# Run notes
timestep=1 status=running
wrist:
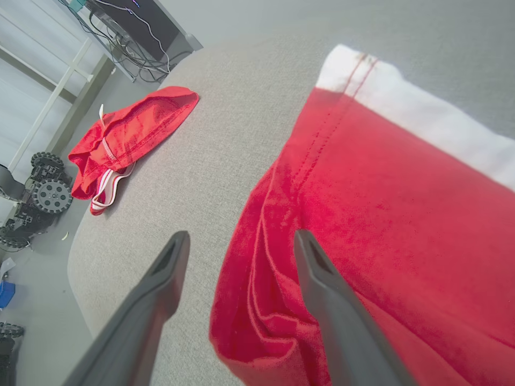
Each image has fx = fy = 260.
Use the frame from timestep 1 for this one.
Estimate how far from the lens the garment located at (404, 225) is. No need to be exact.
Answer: The scene depth at the garment located at (404, 225) is 16 cm.
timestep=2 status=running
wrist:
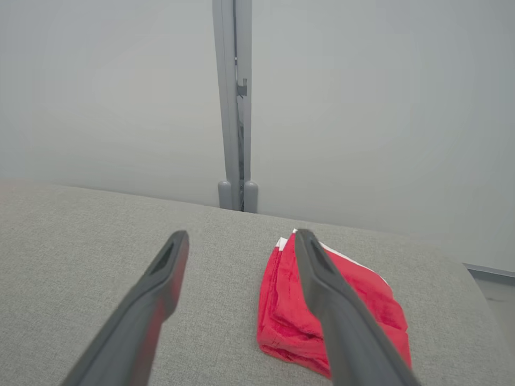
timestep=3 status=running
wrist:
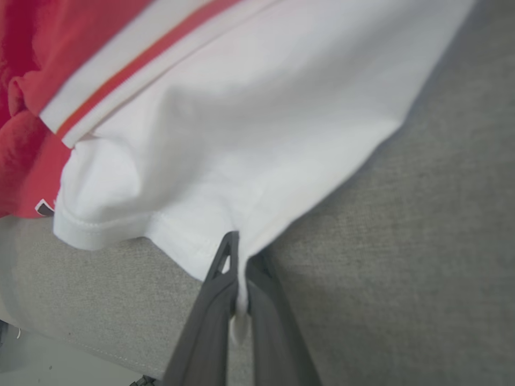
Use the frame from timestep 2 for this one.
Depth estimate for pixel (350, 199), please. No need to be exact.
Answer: The camera sees pixel (350, 199) at a depth of 72 cm.
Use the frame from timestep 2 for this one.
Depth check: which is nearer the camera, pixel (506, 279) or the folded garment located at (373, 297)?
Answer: Looking at pixel (506, 279) and the folded garment located at (373, 297), what sits nearer the lens is the folded garment located at (373, 297).
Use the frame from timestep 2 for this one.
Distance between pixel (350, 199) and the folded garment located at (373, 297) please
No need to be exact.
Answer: Measured point to point, pixel (350, 199) and the folded garment located at (373, 297) are 46 cm apart.
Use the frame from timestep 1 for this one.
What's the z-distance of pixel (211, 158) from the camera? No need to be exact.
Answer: The scene depth at pixel (211, 158) is 30 cm.
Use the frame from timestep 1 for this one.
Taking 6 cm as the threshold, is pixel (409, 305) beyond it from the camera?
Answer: Yes.
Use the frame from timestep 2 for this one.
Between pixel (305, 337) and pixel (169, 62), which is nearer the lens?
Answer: Depth-wise, of pixel (169, 62) and pixel (305, 337), the nearer is pixel (305, 337).
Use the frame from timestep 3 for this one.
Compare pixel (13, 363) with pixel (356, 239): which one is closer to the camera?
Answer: Comparing how far pixel (13, 363) and pixel (356, 239) are from the camera, the nearer is pixel (356, 239).
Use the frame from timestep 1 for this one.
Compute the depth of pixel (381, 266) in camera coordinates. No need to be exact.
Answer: Pixel (381, 266) has a depth from the camera of 15 cm.
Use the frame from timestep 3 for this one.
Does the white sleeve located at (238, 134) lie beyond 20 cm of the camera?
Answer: No.
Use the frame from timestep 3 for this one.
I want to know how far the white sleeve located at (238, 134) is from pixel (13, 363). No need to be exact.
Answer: The 3D distance between the white sleeve located at (238, 134) and pixel (13, 363) comes to 169 cm.
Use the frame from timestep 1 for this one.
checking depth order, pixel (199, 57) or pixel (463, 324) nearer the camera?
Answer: Out of pixel (199, 57) and pixel (463, 324), closest to the camera is pixel (463, 324).
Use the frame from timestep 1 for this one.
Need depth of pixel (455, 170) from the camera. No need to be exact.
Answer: Judging by eye, pixel (455, 170) is 16 cm from the camera.
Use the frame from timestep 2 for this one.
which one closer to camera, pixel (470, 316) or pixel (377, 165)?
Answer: Comparing how far pixel (470, 316) and pixel (377, 165) are from the camera, the nearer is pixel (470, 316).
